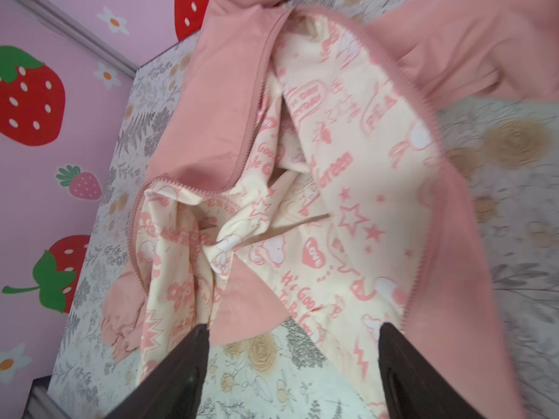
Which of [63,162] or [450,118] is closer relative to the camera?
[450,118]

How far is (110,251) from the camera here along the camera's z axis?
19.31 inches

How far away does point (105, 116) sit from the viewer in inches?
25.56

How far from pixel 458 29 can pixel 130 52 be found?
75.0 centimetres

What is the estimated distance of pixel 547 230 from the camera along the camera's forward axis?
15.1cm

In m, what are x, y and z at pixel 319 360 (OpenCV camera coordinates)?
(0.037, 0.130, 0.218)

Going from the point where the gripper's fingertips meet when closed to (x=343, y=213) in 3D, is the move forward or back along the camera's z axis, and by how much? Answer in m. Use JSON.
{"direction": "forward", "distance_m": 0.102}

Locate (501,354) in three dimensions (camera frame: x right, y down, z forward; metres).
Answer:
(0.132, 0.080, 0.133)

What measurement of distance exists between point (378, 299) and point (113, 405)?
43.0cm

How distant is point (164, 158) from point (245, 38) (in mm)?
158

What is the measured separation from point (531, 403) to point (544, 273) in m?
0.076

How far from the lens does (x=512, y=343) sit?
5.90 inches

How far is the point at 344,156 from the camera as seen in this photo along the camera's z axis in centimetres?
20.2

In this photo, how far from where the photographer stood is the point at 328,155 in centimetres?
20.9

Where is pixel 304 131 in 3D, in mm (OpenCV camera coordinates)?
(26, -75, 238)

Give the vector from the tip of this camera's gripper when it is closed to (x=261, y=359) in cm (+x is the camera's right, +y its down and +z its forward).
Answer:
(-2.3, 9.8, 15.6)

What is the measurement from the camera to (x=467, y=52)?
0.557ft

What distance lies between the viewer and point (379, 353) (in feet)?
0.304

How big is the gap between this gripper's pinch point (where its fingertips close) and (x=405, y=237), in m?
0.117

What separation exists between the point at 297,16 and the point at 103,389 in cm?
58.9

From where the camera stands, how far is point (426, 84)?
0.590ft

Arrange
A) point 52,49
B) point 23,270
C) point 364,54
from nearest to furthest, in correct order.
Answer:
point 364,54 → point 23,270 → point 52,49

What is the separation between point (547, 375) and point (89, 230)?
0.795 m

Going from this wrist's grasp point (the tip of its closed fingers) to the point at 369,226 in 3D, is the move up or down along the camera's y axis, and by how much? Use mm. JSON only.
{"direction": "up", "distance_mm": 36}

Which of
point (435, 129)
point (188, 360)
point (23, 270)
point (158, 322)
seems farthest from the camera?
point (23, 270)

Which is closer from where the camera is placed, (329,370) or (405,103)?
(405,103)

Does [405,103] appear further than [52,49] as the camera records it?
No
